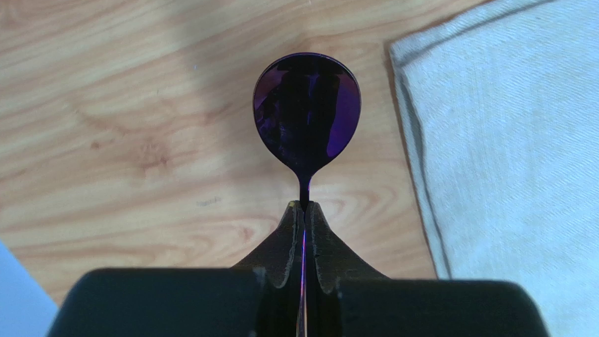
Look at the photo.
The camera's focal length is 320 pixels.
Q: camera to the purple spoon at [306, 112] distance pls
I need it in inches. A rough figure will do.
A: 5
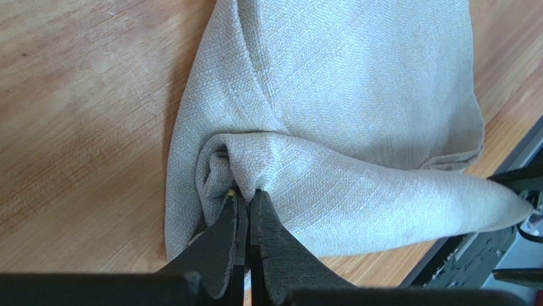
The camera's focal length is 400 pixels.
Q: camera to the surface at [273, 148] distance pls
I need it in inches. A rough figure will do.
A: 6
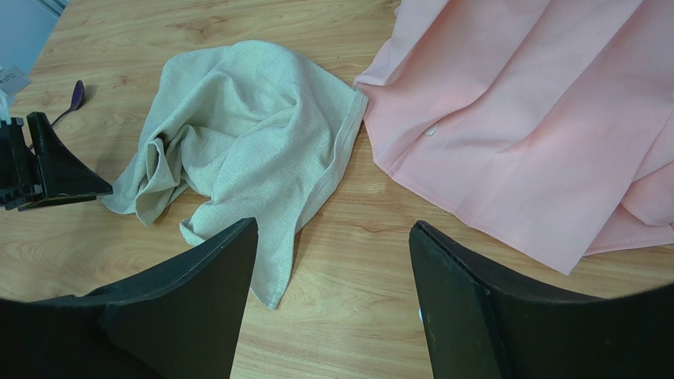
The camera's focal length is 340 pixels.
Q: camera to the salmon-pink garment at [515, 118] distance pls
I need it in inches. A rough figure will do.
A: 11
